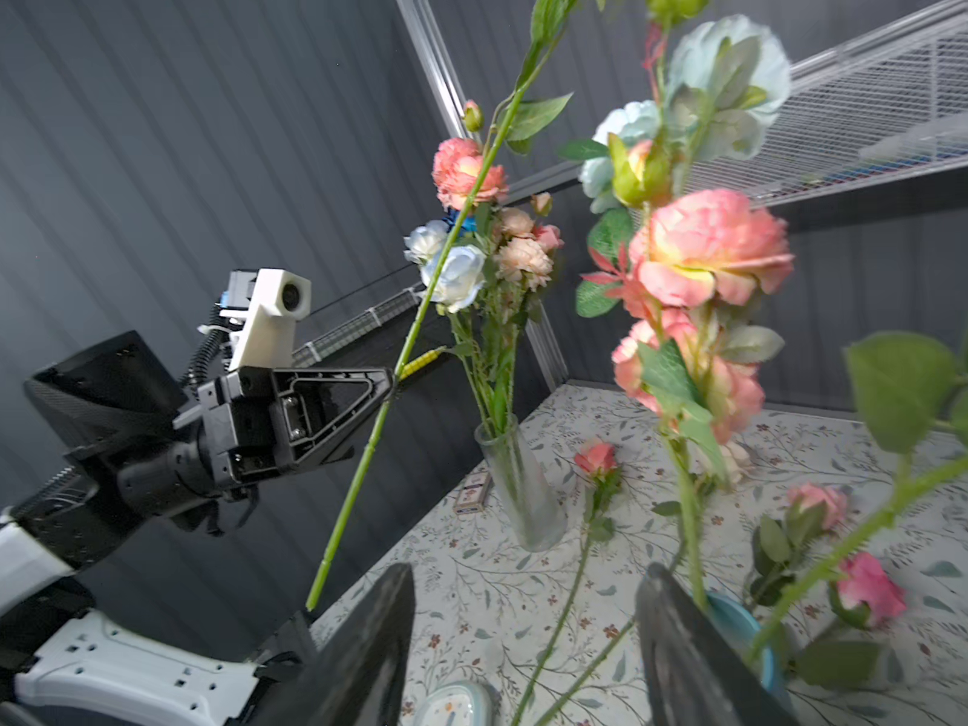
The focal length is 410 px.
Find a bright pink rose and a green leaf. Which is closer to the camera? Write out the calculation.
Bright pink rose: pixel (719, 250), depth ≈ 18.2 cm
Green leaf: pixel (901, 366), depth ≈ 12.6 cm
Comparison: 12.6 < 18.2
Closer: green leaf
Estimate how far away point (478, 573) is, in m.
0.647
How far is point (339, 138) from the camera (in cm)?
75.0
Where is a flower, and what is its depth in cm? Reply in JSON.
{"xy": [461, 281], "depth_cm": 43.2}
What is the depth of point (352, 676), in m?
0.063
